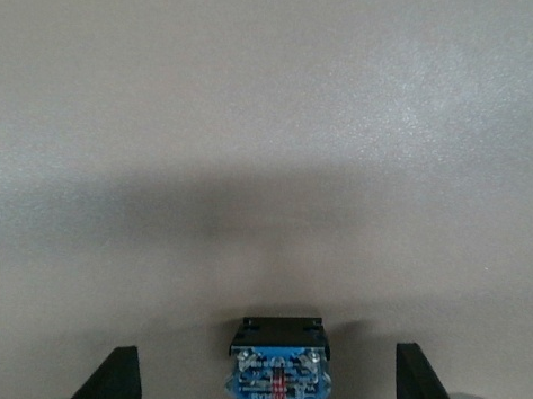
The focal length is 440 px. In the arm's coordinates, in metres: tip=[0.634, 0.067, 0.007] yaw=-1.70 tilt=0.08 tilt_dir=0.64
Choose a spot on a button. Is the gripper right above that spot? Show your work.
Button: at (277, 381)
Spot straight below the gripper: (268, 352)
Gap right in the image ≈ 0.004 m
Gap up in the image ≈ -0.002 m
Image right, in the arm's axes = (cos(yaw), sin(yaw)) = (cos(-1.70), sin(-1.70)) = (-0.129, -0.992)
Image up, in the arm's axes = (-sin(yaw), cos(yaw)) = (0.992, -0.129)
Move = gap right × image right + gap up × image up = 0.004 × (-0.129, -0.992) + (-0.002) × (0.992, -0.129) = (-0.003, -0.004) m
Goal = tip + move = (0.634, 0.067) + (-0.003, -0.004) = (0.631, 0.063) m
Distance to move = √((-0.003)² + (-0.004)²) = 0.005 m
Lined up (within 0.02 m)? 0.005 < 0.02, so yes
